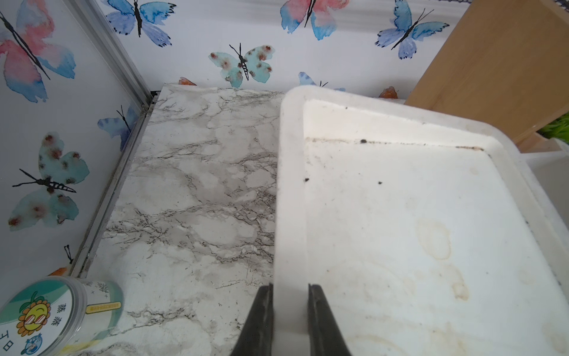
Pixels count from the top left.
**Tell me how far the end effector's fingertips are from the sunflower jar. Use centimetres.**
29.9

